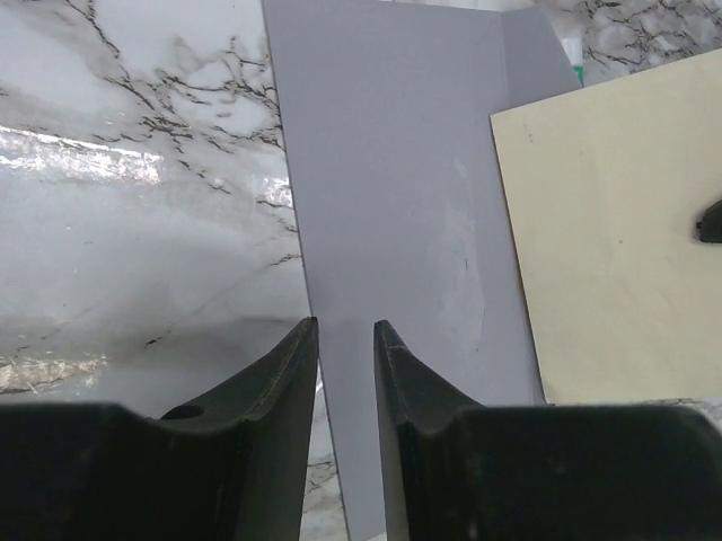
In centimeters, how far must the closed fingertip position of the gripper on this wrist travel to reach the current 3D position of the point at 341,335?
2.8

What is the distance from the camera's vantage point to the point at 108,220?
0.137 meters

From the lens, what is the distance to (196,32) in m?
0.144

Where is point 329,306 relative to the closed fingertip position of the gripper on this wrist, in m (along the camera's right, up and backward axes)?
(-0.007, 0.007, -0.024)

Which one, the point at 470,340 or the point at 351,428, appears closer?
the point at 351,428

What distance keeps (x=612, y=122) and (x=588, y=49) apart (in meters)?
0.068

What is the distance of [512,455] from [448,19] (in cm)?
20.0

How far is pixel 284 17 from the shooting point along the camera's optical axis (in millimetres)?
156

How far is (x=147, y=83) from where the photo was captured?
0.138m

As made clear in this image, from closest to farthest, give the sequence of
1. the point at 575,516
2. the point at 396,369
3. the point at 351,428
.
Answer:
1. the point at 575,516
2. the point at 396,369
3. the point at 351,428

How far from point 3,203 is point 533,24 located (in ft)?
0.739

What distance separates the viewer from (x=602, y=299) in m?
0.203

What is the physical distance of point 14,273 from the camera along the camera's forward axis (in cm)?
12.7

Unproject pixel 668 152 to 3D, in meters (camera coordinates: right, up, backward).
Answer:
(0.126, 0.051, -0.181)

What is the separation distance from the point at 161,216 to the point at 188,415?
0.091 metres

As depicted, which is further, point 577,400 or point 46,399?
point 577,400

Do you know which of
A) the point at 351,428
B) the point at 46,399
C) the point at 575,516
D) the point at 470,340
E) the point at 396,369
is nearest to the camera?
the point at 575,516

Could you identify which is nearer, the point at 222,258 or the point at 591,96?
the point at 222,258

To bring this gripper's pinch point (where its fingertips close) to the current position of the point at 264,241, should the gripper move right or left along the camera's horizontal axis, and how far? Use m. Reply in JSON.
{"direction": "left", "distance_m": 0.030}

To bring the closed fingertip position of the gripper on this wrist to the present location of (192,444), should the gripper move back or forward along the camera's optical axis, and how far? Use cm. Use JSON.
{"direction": "back", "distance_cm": 10.5}

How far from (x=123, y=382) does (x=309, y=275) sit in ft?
0.237

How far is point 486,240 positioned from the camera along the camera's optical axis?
0.206 meters

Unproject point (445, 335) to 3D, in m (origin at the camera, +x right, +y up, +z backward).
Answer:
(0.037, -0.027, -0.200)

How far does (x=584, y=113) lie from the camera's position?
0.189m

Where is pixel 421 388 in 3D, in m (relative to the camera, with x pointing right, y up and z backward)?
(0.011, -0.022, -0.088)

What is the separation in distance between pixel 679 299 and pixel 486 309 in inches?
3.22

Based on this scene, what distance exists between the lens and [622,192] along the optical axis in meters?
0.190
